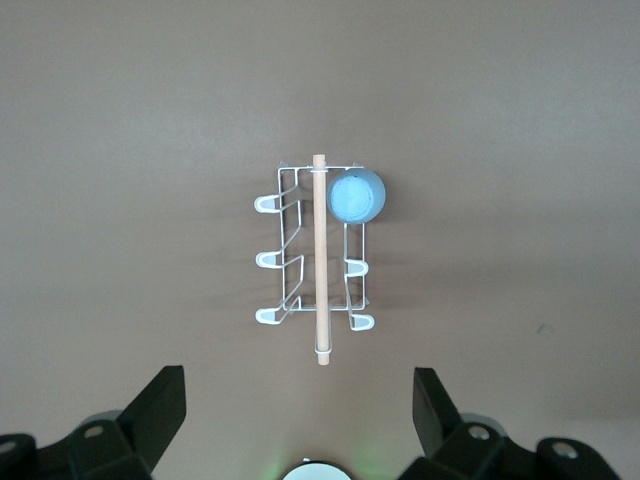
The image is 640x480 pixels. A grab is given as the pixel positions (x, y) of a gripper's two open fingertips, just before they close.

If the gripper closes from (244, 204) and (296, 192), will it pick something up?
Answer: Yes

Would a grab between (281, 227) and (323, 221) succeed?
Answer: No

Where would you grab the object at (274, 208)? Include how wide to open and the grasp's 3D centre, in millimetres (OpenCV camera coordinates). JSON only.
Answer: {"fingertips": [[269, 186], [273, 218]], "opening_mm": 41, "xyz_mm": [-64, -52, 484]}

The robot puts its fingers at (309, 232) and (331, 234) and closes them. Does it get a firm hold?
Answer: Yes

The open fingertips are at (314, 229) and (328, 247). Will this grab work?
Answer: No

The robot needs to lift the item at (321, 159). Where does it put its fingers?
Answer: [[308, 259], [334, 259]]

